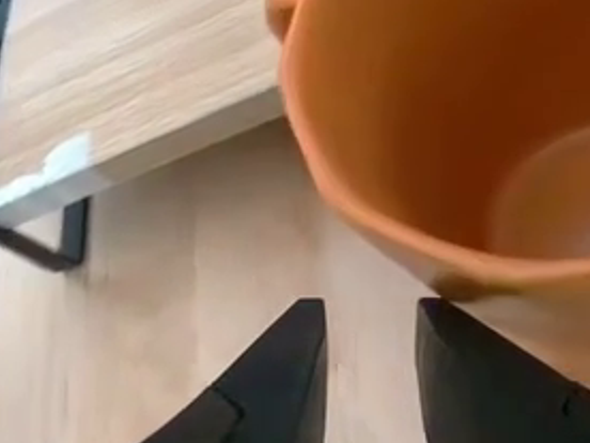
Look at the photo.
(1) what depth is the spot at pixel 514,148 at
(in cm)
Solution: Roughly 15.9 centimetres.
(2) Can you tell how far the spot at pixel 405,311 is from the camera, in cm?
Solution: About 19.0 centimetres.
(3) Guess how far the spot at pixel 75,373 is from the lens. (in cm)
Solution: About 23.7 centimetres.
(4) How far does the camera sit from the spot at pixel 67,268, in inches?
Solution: Its depth is about 10.2 inches.
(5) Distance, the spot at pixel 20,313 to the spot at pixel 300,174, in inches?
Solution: The distance is about 4.8 inches.
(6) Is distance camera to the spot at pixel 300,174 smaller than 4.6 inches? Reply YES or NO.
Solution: NO.
